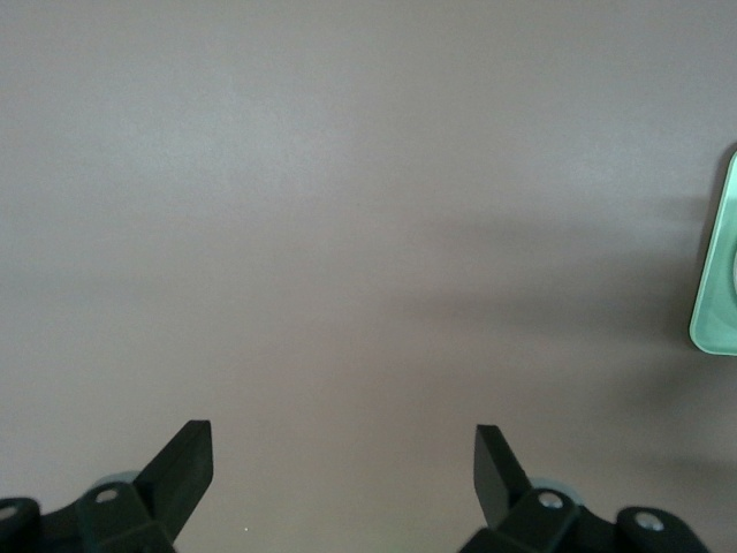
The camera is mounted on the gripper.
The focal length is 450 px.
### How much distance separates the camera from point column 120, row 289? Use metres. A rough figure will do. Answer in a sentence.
It's about 0.56 m away.

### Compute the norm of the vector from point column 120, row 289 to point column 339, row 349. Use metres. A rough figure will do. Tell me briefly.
About 0.29 m.

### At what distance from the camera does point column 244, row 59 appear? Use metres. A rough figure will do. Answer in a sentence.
I'd say 0.51 m.

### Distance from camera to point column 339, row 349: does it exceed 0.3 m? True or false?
true

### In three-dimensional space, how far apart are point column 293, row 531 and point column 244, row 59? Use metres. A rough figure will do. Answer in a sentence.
It's about 0.62 m.

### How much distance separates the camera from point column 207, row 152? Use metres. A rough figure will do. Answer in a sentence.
The depth is 0.53 m.

